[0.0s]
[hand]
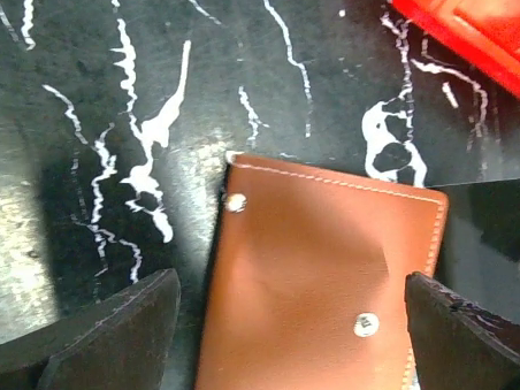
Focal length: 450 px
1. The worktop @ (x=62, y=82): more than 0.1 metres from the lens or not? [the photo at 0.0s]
Yep.
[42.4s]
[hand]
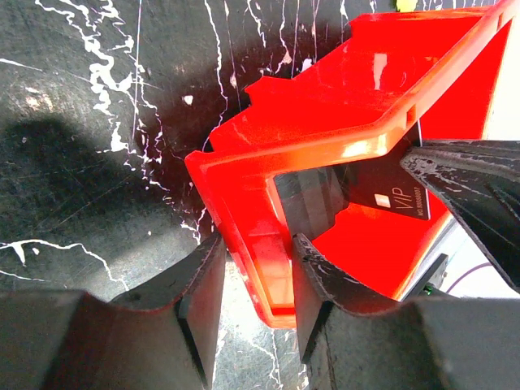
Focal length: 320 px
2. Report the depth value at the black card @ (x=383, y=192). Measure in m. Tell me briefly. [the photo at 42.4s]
Roughly 0.19 metres.
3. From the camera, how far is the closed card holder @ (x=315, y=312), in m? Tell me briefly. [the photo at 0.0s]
I'd say 0.15 metres.
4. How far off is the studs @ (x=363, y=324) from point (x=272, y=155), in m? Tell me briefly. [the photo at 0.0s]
Roughly 0.07 metres.
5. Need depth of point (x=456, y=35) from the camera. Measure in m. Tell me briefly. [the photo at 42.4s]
That's 0.16 metres.
